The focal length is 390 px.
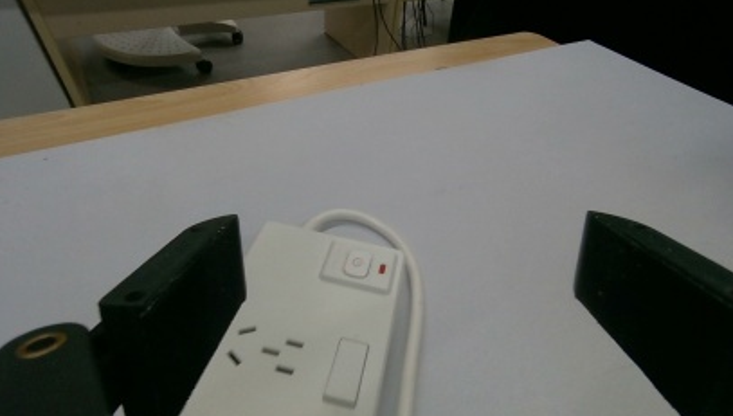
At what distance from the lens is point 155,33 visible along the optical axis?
62.25 inches

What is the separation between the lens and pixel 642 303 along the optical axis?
0.07m

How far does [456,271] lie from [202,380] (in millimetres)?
154

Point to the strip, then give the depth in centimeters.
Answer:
(292, 344), 17.6 centimeters

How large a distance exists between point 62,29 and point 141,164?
1136 mm

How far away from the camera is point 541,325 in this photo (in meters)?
0.22

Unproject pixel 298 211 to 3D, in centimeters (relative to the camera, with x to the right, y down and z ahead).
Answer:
(-4.7, 0.2, 27.0)

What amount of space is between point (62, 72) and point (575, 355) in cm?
144.2

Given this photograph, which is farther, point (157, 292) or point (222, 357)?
point (222, 357)

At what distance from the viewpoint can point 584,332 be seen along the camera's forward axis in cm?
22.2

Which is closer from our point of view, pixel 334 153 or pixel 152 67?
pixel 334 153

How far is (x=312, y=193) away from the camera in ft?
0.93

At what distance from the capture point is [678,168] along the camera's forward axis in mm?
356

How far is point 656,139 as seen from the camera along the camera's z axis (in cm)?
39.0

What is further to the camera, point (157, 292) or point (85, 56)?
point (85, 56)

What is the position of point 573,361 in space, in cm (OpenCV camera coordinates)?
(11.1, 8.2, 20.8)

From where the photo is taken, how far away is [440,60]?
1.701ft

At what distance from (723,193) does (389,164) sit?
0.29 metres
